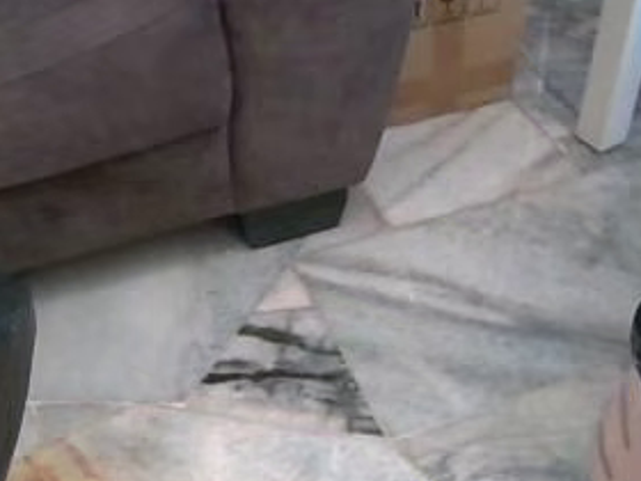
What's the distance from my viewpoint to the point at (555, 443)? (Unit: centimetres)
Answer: 94.2 centimetres
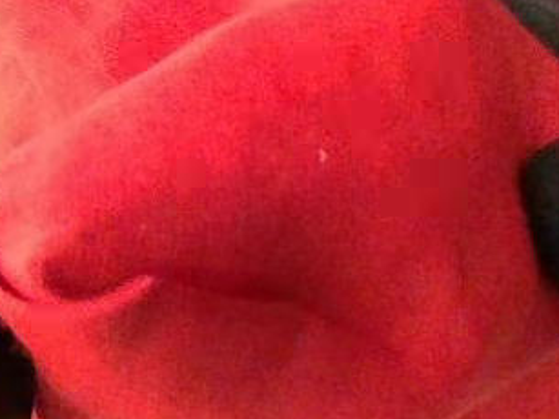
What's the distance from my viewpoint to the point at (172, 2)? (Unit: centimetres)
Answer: 10.4 centimetres
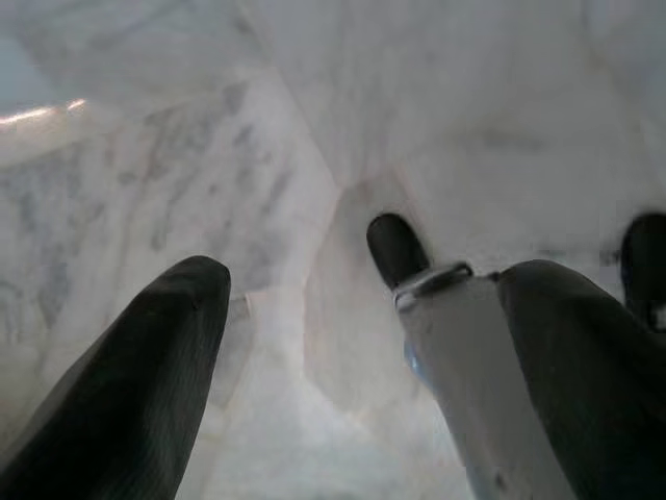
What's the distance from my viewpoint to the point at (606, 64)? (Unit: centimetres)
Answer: 56.9 centimetres
